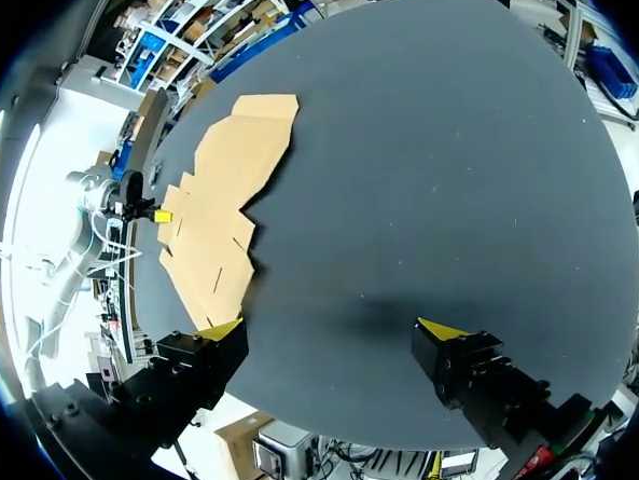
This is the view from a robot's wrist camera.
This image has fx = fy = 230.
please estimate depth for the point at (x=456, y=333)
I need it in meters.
0.083
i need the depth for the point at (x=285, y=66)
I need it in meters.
0.328
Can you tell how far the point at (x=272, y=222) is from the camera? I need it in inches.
10.5
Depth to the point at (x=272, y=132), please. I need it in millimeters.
295
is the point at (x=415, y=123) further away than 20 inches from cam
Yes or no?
No.
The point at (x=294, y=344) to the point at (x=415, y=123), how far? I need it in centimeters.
26.4
